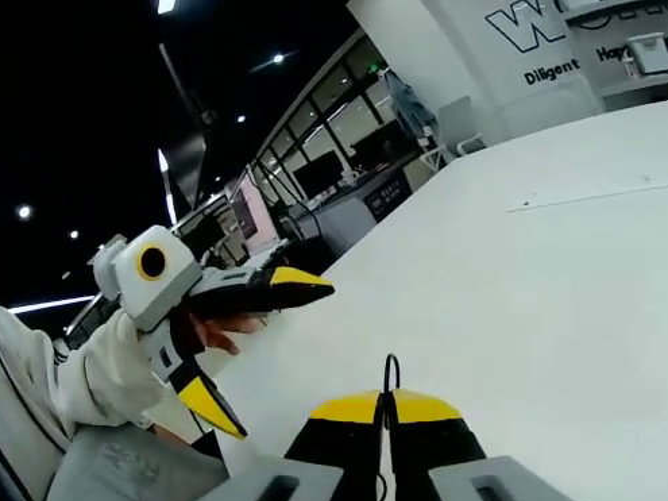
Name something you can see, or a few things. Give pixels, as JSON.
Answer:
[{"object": "ring", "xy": [390, 378]}]

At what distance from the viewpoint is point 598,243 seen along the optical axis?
0.706ft

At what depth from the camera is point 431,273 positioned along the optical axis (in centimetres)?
41.0

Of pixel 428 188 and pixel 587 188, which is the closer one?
pixel 587 188

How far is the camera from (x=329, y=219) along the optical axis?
99.27 inches

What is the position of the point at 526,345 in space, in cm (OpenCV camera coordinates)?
(16.2, 8.2, 19.4)

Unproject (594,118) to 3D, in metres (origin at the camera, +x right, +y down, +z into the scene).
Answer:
(0.766, -0.420, 0.523)

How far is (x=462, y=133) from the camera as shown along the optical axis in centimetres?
202.7

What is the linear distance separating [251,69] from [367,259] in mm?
3648

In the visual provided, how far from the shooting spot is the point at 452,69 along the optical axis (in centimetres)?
188.4

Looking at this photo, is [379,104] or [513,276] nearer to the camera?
[513,276]

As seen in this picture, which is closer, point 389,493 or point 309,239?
point 389,493

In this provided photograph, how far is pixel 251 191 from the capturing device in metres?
0.809

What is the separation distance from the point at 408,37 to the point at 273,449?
2764 millimetres

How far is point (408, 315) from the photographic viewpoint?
0.355 metres

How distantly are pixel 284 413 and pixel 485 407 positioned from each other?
0.818 feet

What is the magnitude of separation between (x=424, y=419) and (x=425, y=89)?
2.646m

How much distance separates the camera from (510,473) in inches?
1.56
